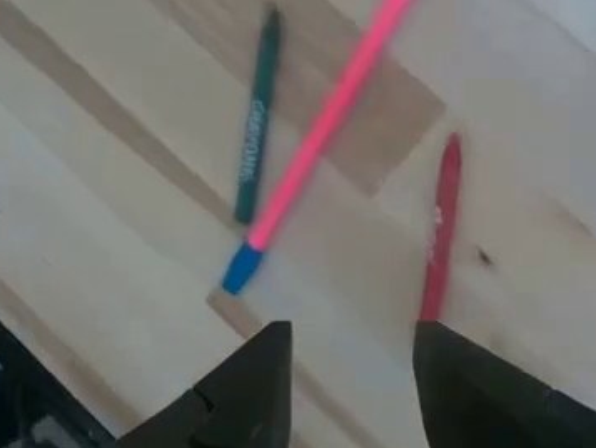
Q: Counting objects from the left edge of the photo, would the red pen located at [441, 229] be counted before the pink pencil located at [336, 112]?
A: No
Q: In Hebrew reading order, which of the pink pencil located at [336, 112] or the red pen located at [441, 229] would be read last?
A: The pink pencil
